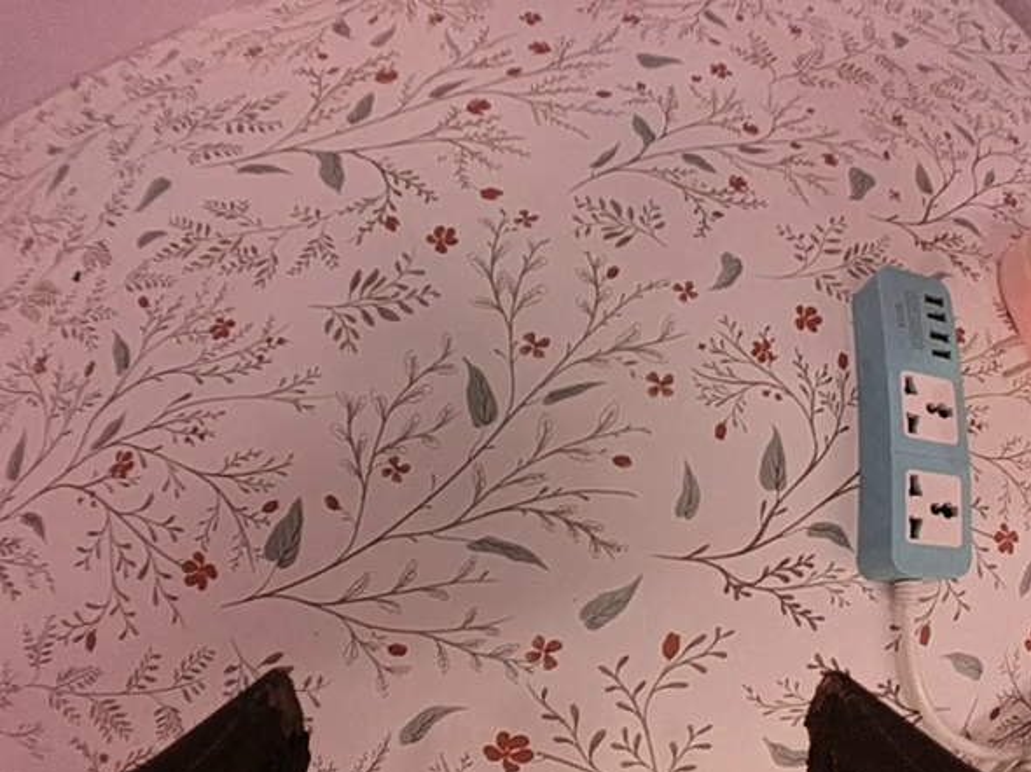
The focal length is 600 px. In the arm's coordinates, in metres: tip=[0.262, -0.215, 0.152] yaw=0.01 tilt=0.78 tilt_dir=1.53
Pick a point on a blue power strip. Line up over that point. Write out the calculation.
Blue power strip: at (914, 458)
Going straight down, the gripper lands at: (536, 658)
Error right in the image ~ 0.171 m
Error up in the image ~ 0.080 m
Image right, in the arm's axes = (cos(yaw), sin(yaw)) = (cos(0.01), sin(0.01)) = (1.000, 0.010)
Image up, in the arm's axes = (-sin(yaw), cos(yaw)) = (-0.010, 1.000)
Move = error right * image right + error up * image up = 0.171 * (1.000, 0.010) + 0.080 * (-0.010, 1.000) = (0.170, 0.082) m
New position = tip + move = (0.262, -0.215) + (0.170, 0.082) = (0.432, -0.133) m
Distance to move = sqrt(0.170**2 + 0.082**2) = 0.189 m
Lined up before moving (within 0.02 m)? 0.189 >= 0.02, so no
